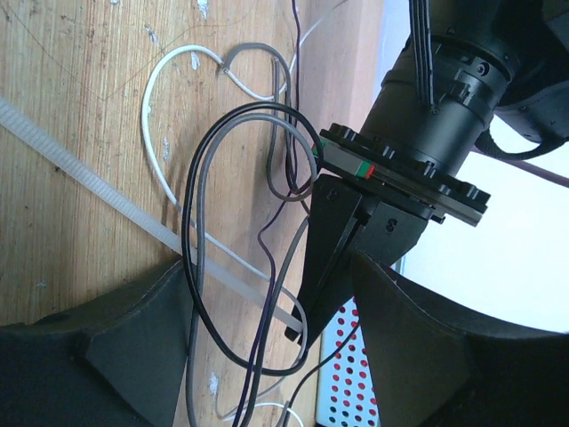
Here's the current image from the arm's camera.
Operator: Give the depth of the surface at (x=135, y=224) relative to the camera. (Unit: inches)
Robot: About 4.8in.
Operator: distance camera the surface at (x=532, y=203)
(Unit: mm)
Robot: About 551mm.
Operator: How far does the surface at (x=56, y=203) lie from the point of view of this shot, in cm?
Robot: About 9.3cm.
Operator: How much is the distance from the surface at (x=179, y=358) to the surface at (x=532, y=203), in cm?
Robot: About 61.3cm.
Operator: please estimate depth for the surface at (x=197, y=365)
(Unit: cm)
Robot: About 17.1cm.
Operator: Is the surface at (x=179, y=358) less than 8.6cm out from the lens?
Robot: Nope.
